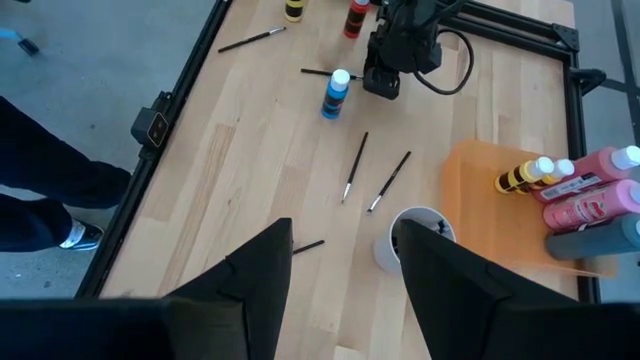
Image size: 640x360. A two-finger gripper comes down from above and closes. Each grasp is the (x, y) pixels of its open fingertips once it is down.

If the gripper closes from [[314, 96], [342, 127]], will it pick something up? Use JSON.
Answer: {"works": false, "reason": "misses"}

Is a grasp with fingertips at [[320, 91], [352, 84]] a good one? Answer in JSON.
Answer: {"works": true}

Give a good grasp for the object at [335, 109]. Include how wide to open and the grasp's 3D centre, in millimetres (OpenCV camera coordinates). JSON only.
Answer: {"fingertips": [[321, 84], [353, 94]], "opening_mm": 52, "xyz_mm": [31, -140, 519]}

